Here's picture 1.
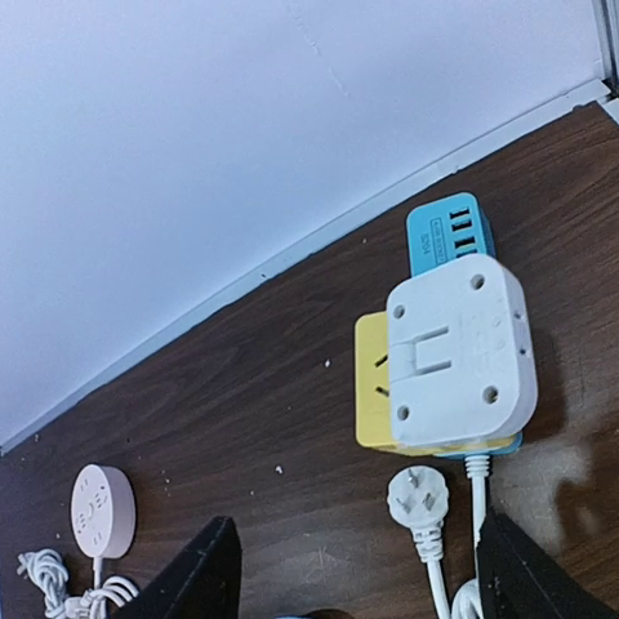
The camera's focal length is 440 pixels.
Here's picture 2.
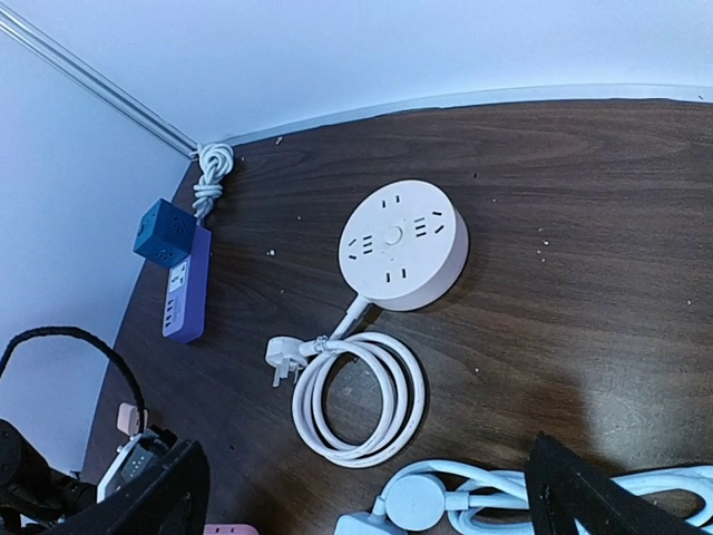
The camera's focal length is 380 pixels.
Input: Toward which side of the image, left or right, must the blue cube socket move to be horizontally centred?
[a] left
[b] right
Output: b
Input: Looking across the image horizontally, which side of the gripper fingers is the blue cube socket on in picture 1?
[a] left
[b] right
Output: b
